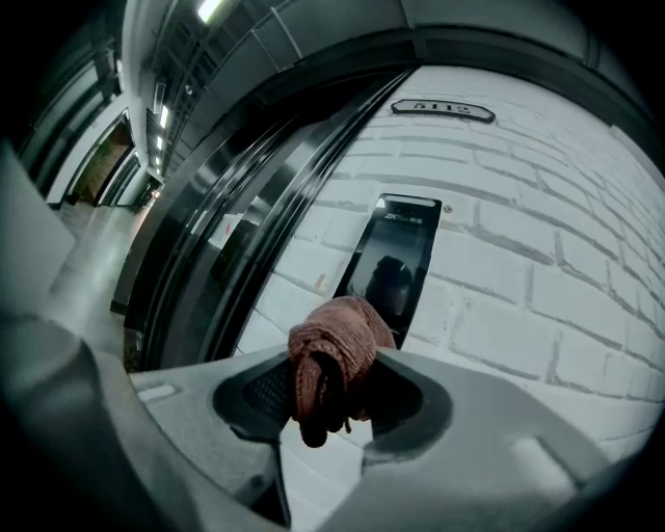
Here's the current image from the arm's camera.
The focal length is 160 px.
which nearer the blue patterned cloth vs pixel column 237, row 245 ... not in frame
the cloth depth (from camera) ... 7 cm
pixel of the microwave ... not visible
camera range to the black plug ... no black plug visible
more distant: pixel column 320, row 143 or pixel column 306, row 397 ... pixel column 320, row 143
